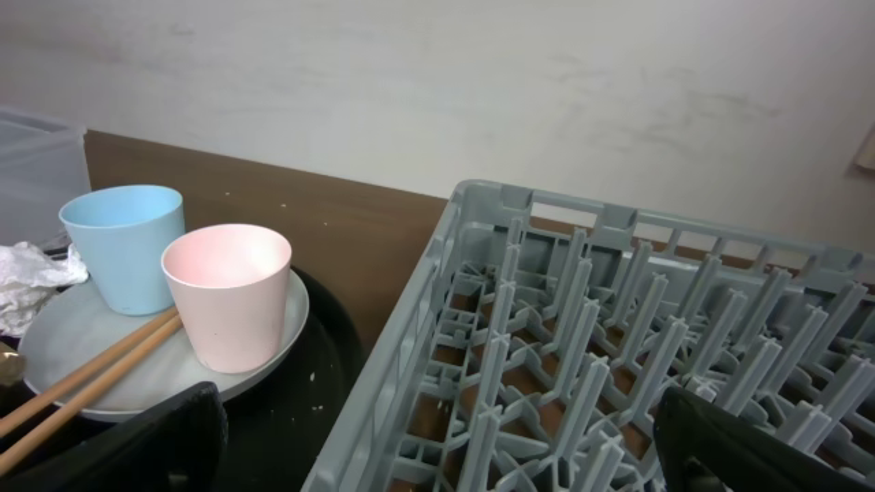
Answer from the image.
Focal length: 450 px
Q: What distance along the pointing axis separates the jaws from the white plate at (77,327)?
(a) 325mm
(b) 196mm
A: (b) 196mm
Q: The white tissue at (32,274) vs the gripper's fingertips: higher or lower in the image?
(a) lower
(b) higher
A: (b) higher
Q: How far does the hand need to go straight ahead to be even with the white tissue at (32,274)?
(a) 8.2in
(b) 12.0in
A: (a) 8.2in
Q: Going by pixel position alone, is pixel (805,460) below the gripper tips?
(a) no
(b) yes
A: (b) yes
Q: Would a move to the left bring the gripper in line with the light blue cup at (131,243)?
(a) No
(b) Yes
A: (b) Yes
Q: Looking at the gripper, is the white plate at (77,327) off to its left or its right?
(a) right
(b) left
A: (b) left
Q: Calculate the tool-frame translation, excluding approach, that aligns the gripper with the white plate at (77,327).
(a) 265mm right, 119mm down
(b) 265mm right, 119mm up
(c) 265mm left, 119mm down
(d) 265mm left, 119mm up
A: (c) 265mm left, 119mm down
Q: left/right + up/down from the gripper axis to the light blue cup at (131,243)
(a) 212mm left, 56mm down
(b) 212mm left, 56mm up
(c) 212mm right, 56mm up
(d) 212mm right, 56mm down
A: (a) 212mm left, 56mm down
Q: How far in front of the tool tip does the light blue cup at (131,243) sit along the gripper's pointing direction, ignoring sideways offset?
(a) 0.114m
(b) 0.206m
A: (b) 0.206m
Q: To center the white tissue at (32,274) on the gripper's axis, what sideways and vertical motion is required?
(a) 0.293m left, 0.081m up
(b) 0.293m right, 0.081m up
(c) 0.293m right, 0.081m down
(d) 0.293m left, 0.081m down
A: (d) 0.293m left, 0.081m down
